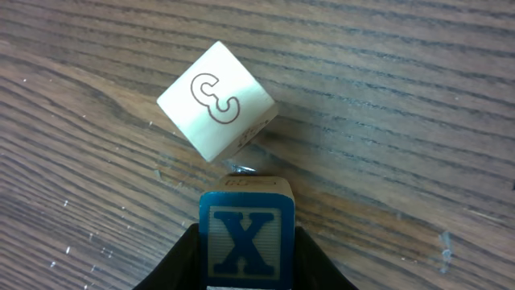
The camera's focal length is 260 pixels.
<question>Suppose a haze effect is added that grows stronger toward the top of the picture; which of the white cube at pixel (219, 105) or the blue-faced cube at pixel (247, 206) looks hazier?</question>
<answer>the white cube</answer>
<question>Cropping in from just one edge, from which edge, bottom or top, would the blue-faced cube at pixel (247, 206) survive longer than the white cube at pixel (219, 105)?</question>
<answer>top</answer>
